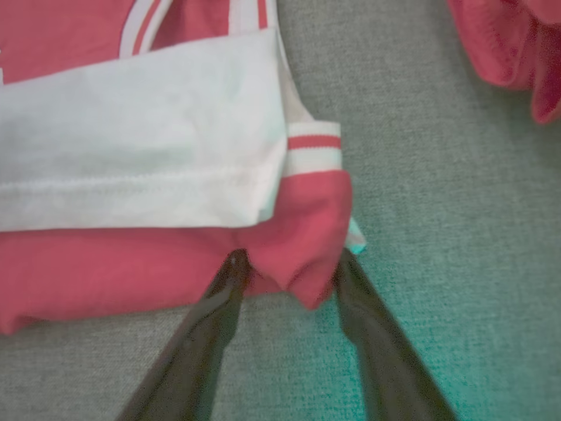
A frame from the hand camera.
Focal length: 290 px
Does the point at (119, 181) fall at a range of less than 20 cm from the camera? (Y/N)
Answer:
Y
Does the point at (203, 272) fall at a range of less than 20 cm from the camera? (Y/N)
Answer:
Y
Does the point at (269, 337) fall at a range of less than 6 cm from the camera? (Y/N)
Answer:
N
Does the point at (408, 154) fall at a range of less than 5 cm from the camera? (Y/N)
Answer:
N
Does the point at (359, 307) fall at a range of less than 20 cm from the camera? (Y/N)
Answer:
Y
